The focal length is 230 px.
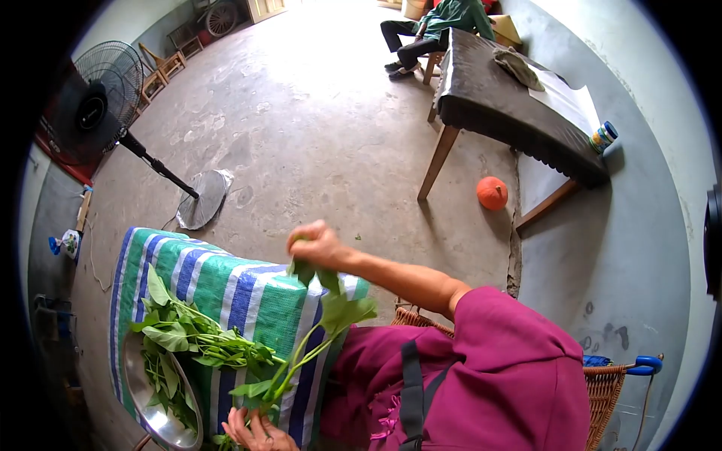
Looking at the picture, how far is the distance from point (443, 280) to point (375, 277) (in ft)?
0.37

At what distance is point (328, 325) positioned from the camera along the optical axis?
0.35 metres

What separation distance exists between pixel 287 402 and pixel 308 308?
0.22m

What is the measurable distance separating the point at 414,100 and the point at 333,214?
1023 mm

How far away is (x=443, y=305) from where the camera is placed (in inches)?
13.91

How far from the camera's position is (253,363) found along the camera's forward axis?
0.34 meters

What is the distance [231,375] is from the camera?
37.3 cm

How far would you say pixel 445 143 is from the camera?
697 millimetres

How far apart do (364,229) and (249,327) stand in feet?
2.50

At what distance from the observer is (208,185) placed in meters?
1.11

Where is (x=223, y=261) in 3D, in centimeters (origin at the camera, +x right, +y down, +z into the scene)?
(-34.6, 4.9, 45.4)

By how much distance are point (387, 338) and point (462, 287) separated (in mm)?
208

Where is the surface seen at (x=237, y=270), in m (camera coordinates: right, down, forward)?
(-0.300, 0.066, 0.448)

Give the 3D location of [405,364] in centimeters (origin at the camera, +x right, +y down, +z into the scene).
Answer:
(5.9, 21.9, 36.3)

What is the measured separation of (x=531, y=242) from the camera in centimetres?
97.4

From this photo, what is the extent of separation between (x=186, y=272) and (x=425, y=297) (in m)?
0.55

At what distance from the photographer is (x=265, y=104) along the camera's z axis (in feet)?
4.41

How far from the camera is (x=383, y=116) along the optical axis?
4.324ft
